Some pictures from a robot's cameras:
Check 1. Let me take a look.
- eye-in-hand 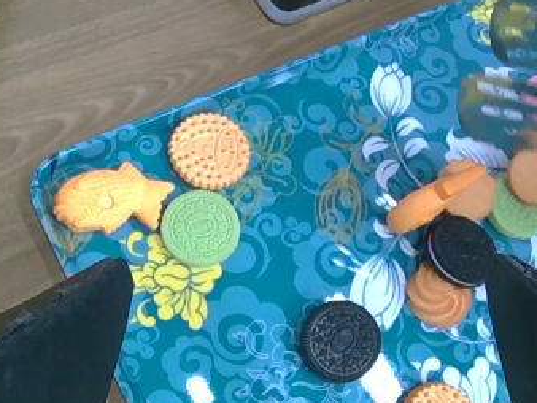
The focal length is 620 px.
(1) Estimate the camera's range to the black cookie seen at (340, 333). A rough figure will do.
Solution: 13 inches.
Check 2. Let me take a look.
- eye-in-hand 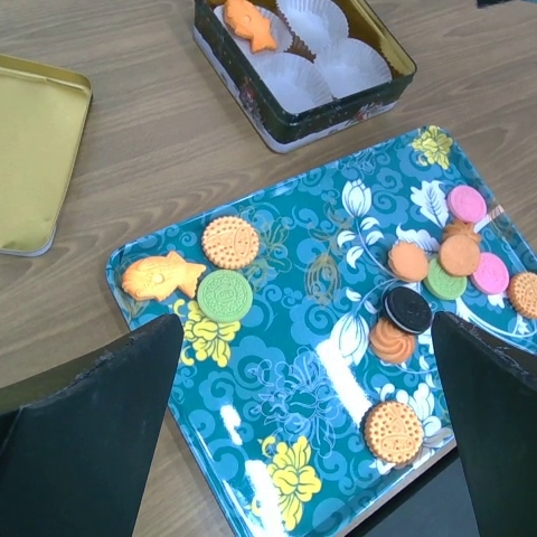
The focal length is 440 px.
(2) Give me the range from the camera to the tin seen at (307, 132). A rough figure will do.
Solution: 16 inches.
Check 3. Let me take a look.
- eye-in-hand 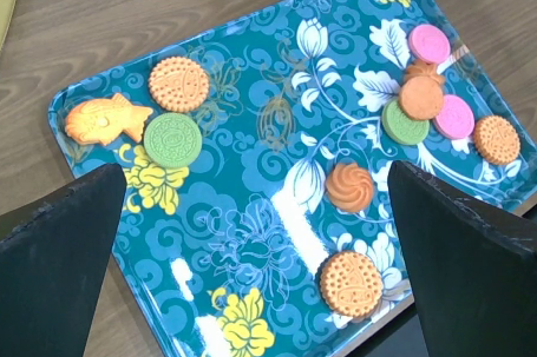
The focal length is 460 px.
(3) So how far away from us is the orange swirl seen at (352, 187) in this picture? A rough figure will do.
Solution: 15 inches.
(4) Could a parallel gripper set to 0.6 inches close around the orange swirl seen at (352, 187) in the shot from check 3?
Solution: No.
